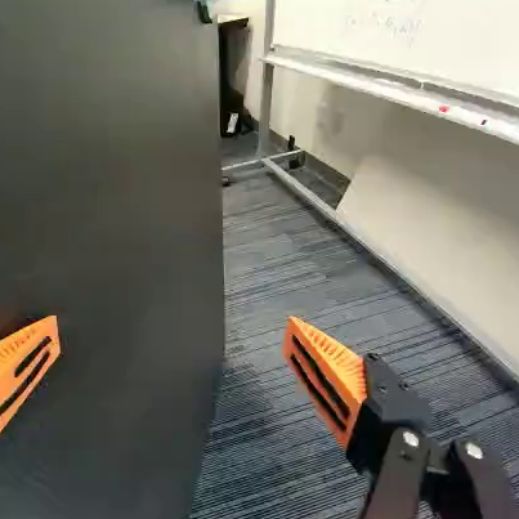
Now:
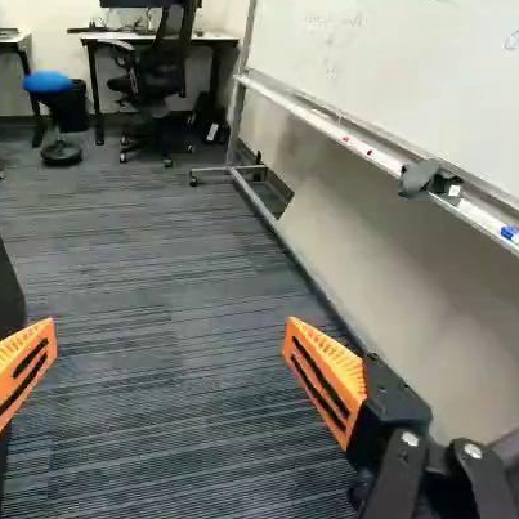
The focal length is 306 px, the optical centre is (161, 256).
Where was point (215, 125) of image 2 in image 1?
[235, 114]
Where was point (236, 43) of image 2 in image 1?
[246, 22]
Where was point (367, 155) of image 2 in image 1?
[484, 126]
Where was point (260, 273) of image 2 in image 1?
[332, 277]
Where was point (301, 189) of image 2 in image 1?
[359, 172]
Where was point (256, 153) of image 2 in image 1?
[288, 138]
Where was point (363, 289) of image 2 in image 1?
[475, 283]
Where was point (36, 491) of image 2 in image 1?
out of view
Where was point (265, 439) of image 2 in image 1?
hidden
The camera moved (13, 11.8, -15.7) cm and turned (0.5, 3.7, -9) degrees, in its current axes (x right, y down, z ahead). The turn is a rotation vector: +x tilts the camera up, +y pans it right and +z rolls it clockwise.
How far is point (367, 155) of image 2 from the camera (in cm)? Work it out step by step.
Match in image 1: (484, 126)
Lens distortion: too large to triangulate
Depth by eye ≈ 88.5 cm
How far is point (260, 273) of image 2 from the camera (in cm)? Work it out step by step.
Match in image 1: (332, 277)
Lens distortion: small
With the camera's turn undone = (332, 277) rotated by (-0.5, -3.7, 9) degrees = (302, 303)
Shift in x = 302 - 260 = 42 px
Pixels from centre = 302 - 161 = 141 px
Depth = (focal length * move right - pixels from centre * move ahead) / shift = (306 * 13 - 141 * (-15.7)) / 42 = (3978 - (-2213.7)) / 42 = 6191.7 / 42 = 147.4 cm
